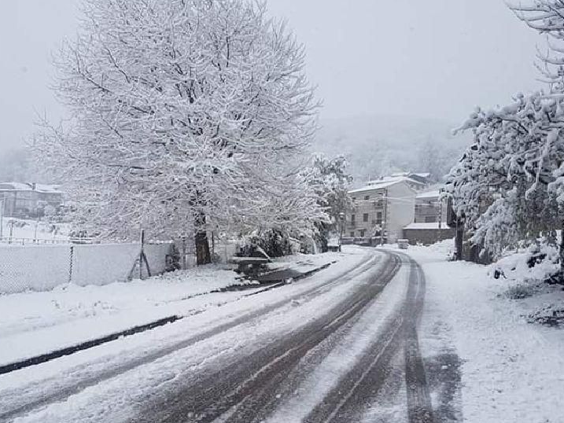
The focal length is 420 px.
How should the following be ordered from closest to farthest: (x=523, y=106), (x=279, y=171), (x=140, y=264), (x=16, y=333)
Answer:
(x=16, y=333) → (x=523, y=106) → (x=140, y=264) → (x=279, y=171)

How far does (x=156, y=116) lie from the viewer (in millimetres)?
13580

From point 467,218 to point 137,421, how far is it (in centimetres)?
1195

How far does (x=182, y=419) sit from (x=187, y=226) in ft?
39.6

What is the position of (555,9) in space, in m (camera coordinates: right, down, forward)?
(5.31, -3.91, 8.16)

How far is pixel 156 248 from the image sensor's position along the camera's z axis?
15.3 m

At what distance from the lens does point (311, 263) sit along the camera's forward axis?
2288 cm

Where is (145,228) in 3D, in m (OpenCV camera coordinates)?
(-4.90, 0.61, 15.29)

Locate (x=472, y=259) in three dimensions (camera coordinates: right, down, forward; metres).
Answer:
(12.34, 3.13, 27.26)

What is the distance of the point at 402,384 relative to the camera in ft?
16.7

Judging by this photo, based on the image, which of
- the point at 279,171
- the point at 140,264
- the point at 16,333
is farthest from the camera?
the point at 279,171

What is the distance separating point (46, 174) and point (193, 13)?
8.10m

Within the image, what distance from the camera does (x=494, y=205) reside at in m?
10.2

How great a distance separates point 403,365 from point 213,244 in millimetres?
14749

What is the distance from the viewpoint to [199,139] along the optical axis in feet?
45.5

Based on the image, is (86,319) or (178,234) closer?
(86,319)

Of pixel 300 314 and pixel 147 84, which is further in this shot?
pixel 147 84

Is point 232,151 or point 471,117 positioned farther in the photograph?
point 232,151

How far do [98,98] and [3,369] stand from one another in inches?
437

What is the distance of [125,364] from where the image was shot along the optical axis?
5726 millimetres

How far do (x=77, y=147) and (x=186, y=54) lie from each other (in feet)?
15.5

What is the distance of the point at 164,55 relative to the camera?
14.6m

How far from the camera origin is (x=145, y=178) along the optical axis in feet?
46.7
